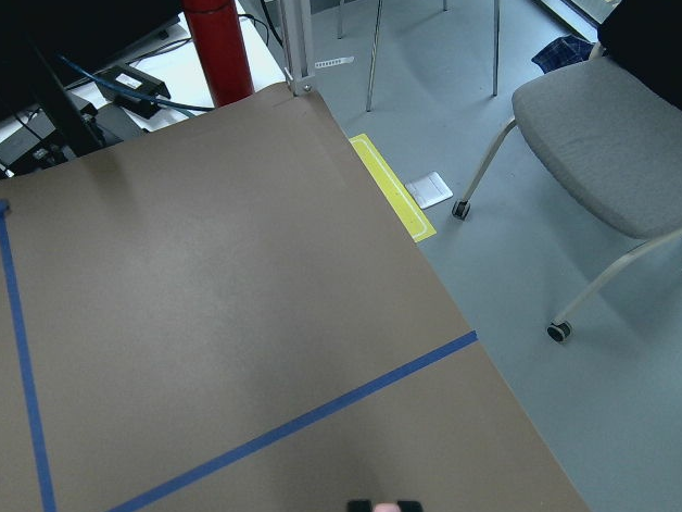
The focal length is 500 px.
<question>Do you think the surface at column 621, row 180 or the surface at column 220, row 221 is closer to the camera?</question>
<answer>surface at column 220, row 221</answer>
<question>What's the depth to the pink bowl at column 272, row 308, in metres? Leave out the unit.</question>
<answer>not in this picture</answer>
<question>how far away is the surface at column 220, row 348 from the camera in this shot
In metres, please. Leave out the unit.</question>
<answer>0.486</answer>
<question>Estimate the distance from the camera to the chair at column 602, row 138. In metres, please. Leave out the unit.</question>
<answer>1.121</answer>
